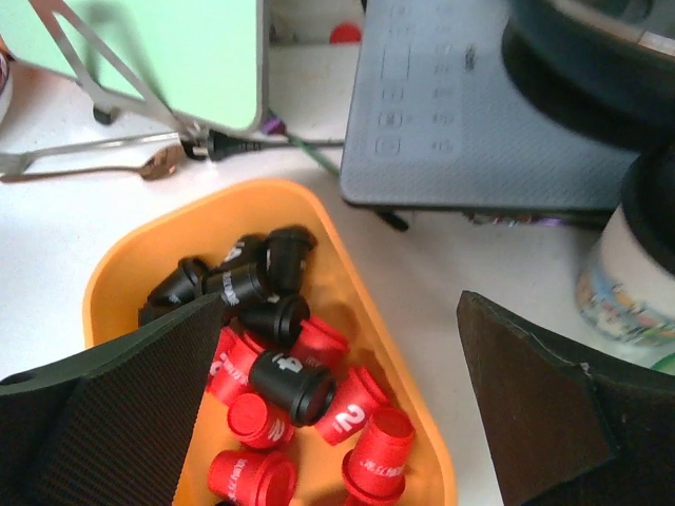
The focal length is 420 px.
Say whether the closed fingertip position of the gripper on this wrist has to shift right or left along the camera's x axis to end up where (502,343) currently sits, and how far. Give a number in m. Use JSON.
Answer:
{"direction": "right", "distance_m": 0.048}

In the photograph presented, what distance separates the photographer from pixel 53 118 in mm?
450

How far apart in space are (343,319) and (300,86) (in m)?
0.249

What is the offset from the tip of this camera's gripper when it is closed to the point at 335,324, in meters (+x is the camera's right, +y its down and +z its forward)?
(0.002, 0.030, 0.143)

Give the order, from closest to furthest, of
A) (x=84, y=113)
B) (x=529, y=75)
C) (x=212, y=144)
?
(x=529, y=75), (x=212, y=144), (x=84, y=113)

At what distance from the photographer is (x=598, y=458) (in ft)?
0.225

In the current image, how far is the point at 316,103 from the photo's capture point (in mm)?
398

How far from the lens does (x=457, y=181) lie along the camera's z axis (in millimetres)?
276

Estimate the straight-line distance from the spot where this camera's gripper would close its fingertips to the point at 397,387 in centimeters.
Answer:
11.5

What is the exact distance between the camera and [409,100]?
12.41 inches

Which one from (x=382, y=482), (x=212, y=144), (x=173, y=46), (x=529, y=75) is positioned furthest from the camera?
(x=212, y=144)

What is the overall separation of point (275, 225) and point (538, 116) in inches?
7.96

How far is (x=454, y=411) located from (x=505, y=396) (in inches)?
6.45

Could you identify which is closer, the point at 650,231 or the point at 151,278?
the point at 650,231

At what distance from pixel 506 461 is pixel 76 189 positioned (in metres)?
0.431

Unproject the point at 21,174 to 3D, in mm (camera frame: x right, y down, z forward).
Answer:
(-323, -82, 415)

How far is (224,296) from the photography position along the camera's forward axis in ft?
0.863

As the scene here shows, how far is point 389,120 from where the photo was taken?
12.16 inches

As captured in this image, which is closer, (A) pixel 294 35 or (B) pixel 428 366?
(B) pixel 428 366

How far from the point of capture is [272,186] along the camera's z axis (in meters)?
0.276

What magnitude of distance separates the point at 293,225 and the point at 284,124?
0.133 metres

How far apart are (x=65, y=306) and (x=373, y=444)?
0.277m

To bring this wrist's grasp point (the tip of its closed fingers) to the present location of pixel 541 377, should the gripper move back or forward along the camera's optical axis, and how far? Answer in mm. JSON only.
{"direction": "back", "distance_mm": 61}

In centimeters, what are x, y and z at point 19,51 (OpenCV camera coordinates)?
(-33.0, -21.0, 42.2)

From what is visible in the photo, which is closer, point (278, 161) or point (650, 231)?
point (650, 231)

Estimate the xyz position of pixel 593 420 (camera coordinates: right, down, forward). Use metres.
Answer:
(0.043, 0.028, 0.070)

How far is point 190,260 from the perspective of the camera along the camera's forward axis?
0.980ft
